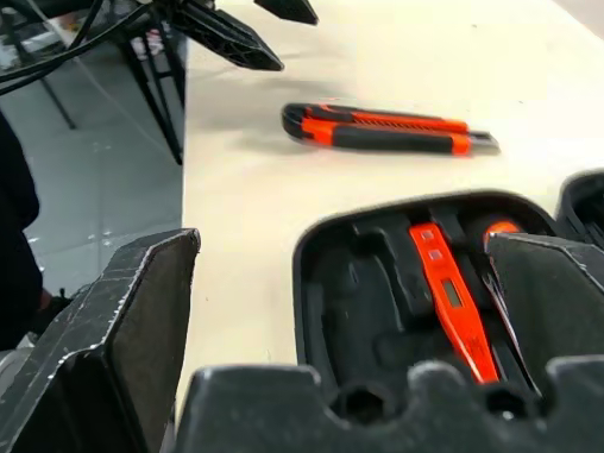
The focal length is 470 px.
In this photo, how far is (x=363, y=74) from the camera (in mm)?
409

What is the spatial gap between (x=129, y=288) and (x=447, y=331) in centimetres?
17.7

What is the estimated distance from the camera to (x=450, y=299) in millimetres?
222

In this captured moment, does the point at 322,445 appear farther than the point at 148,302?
No

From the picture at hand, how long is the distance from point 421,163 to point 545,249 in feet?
0.82

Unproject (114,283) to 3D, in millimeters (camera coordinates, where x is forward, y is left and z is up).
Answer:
(68, 27, -8)

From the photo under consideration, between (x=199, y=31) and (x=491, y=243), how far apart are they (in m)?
0.28

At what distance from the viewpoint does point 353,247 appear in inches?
10.12

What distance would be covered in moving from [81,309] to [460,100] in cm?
35.7

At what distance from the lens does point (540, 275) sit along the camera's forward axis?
0.08 meters

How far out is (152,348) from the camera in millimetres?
71

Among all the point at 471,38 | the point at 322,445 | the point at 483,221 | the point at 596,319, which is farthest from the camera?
the point at 471,38

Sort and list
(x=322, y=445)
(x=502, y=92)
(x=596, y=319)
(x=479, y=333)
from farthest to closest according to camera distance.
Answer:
1. (x=502, y=92)
2. (x=479, y=333)
3. (x=596, y=319)
4. (x=322, y=445)

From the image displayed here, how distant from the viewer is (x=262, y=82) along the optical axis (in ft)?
1.37

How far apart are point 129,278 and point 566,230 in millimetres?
234

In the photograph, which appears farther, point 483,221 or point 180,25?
point 180,25

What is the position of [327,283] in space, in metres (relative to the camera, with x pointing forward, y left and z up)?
(0.247, -0.014, -0.030)

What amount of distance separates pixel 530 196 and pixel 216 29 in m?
0.23

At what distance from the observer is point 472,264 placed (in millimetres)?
242

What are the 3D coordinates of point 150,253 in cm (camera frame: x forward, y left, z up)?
(7.6, 2.4, -0.4)

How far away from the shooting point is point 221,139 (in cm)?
36.4

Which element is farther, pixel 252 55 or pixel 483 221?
pixel 252 55

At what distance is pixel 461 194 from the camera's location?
10.11 inches
